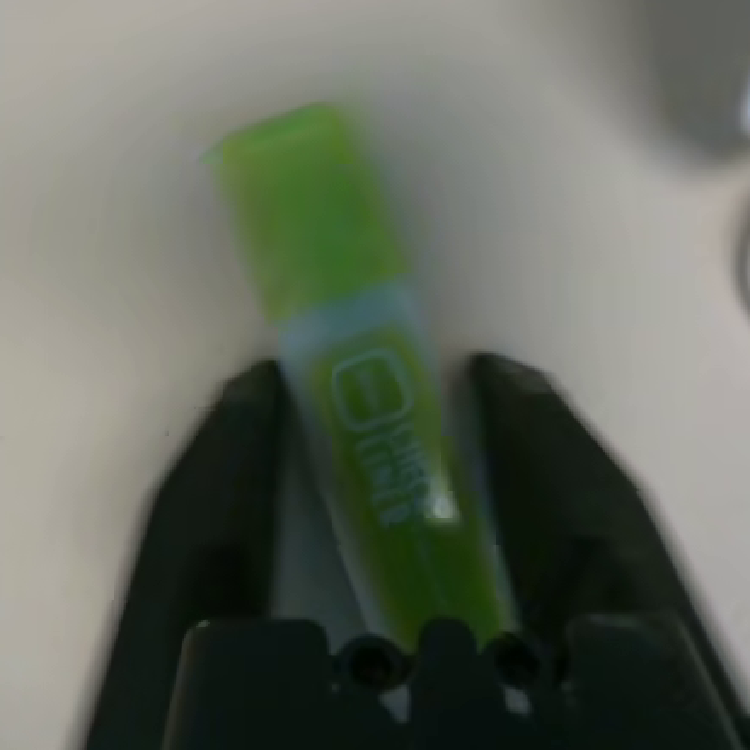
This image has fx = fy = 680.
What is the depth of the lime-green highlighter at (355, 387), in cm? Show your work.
Actual size ≈ 2.1 cm
Edge pixels: (299, 406), (431, 363)
Apparent size = sqrt((431 - 299)^2 + (406 - 363)^2) = 139 px
Depth = focal length * actual size / apparent size = 680 * 2.1 / 139 = 10.3 cm
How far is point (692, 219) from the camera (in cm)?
11.0
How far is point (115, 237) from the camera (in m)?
0.117
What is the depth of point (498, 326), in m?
0.112
